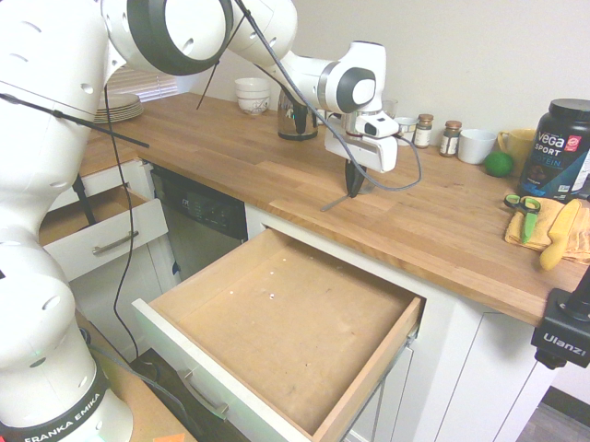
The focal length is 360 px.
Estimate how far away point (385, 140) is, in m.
0.752
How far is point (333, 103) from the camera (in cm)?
68.0
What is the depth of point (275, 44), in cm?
50.0
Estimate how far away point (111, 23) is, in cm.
36.4
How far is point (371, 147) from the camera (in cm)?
78.4
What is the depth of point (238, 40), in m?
0.480
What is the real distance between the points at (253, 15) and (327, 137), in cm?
45.6
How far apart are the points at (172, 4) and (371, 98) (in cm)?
46.5
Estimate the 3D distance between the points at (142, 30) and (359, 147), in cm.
55.4
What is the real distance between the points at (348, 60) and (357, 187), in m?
0.301
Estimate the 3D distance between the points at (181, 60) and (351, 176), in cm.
57.4
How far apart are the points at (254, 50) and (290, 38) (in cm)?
5.6
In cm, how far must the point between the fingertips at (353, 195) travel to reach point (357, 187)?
3.4
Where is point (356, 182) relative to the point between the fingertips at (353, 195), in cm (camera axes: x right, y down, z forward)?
0.1, -2.8, -3.8
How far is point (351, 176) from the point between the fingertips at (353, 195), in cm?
5.6
